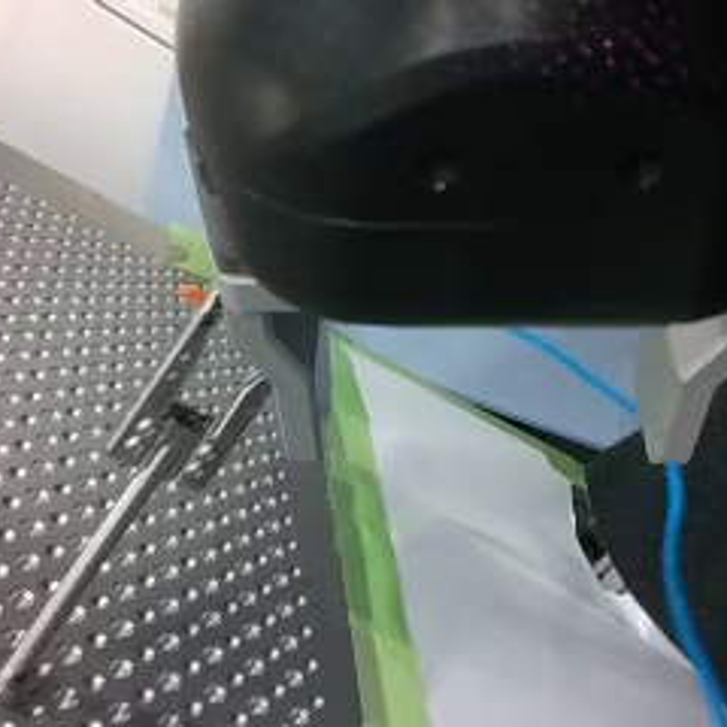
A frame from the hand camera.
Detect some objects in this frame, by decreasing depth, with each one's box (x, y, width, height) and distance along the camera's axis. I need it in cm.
1. green tape: [170, 224, 48, 58], 68.8 cm
2. green tape: [327, 336, 103, 391], 44.1 cm

